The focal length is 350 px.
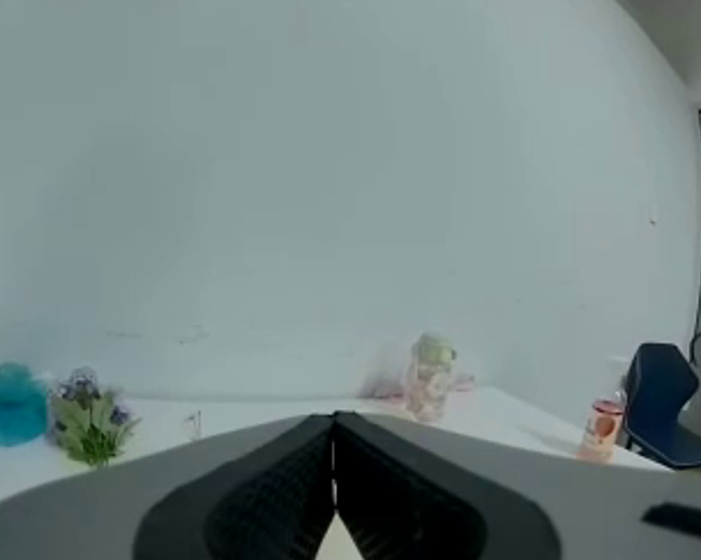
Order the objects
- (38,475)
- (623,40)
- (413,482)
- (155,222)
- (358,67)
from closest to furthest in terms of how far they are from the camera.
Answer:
(413,482)
(38,475)
(155,222)
(358,67)
(623,40)

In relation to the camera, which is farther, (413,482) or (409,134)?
(409,134)

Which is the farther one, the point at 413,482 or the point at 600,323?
the point at 600,323

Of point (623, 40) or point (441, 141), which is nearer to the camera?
point (441, 141)

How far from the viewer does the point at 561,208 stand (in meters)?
1.05

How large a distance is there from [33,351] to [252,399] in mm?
446

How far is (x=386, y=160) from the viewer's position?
0.76 m

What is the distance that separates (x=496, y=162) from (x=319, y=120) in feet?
1.73

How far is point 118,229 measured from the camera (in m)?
0.56

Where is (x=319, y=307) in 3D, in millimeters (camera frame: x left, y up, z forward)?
(66, -60, 740)

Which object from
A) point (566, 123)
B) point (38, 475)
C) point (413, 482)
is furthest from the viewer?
point (566, 123)

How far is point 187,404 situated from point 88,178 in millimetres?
471

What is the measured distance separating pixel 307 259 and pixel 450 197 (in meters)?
0.40

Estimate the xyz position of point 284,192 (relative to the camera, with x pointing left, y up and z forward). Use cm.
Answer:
(13.2, 17.6, 67.6)

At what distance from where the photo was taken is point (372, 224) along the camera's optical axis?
767 mm

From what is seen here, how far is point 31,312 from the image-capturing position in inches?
19.82

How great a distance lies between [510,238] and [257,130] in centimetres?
74.6

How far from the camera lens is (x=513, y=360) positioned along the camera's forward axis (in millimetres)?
1019

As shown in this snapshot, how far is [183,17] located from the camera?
1.756ft

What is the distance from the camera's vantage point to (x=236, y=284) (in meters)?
0.66

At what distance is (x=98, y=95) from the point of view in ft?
1.64

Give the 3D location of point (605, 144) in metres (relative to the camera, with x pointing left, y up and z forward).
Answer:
(-1.024, 0.510, 1.158)

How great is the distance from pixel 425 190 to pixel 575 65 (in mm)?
920
